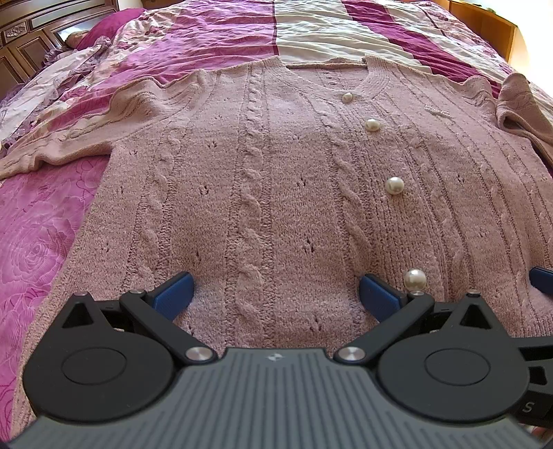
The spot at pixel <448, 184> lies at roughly 16.9 cm from the camera.
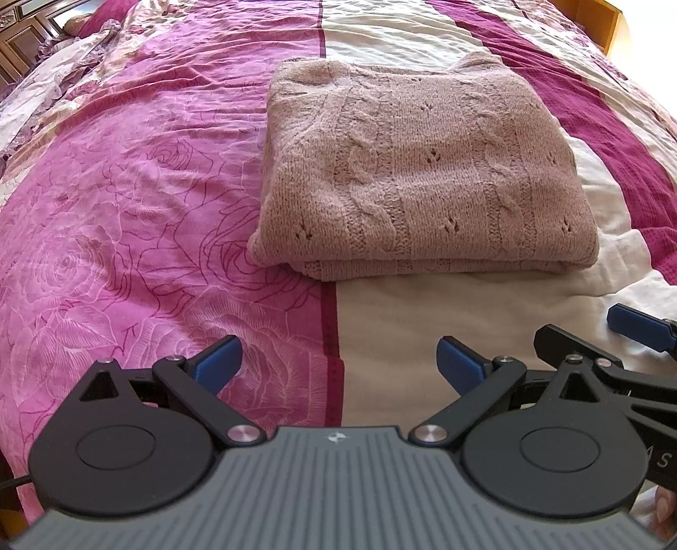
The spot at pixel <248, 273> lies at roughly 18.8 cm from the camera.
